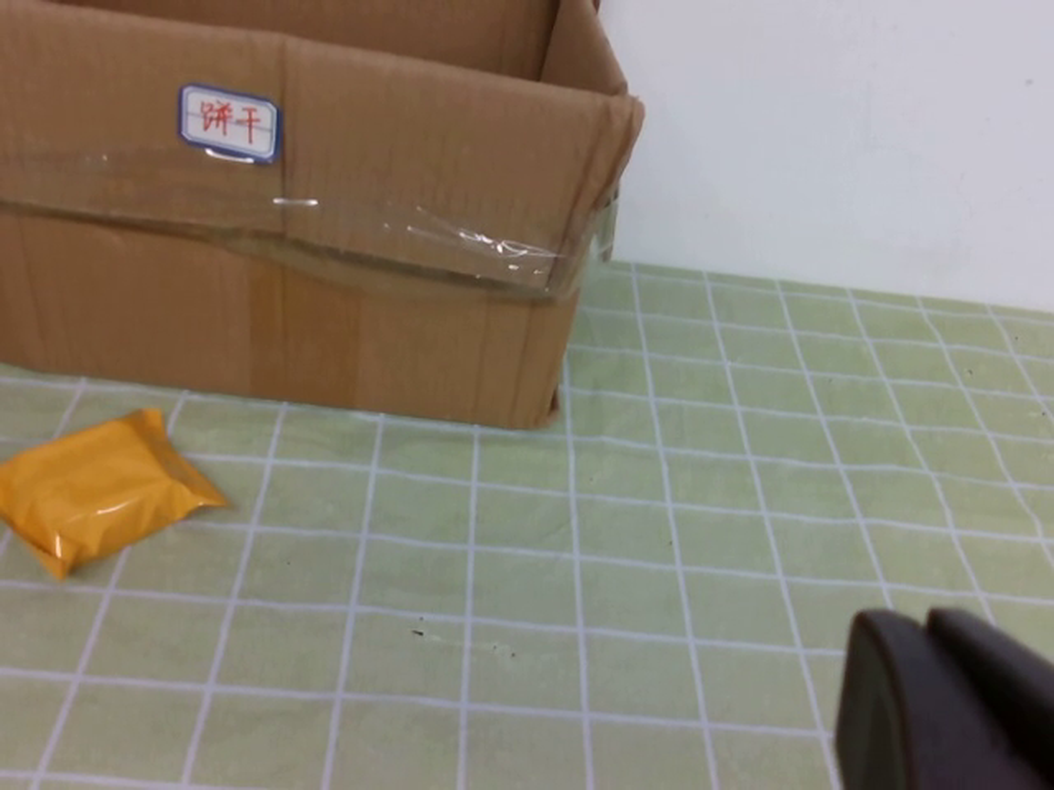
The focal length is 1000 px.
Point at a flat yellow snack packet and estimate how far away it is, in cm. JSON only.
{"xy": [94, 486], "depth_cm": 42.2}
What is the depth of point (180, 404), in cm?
50.1
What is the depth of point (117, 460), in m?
0.433
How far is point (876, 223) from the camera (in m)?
0.662
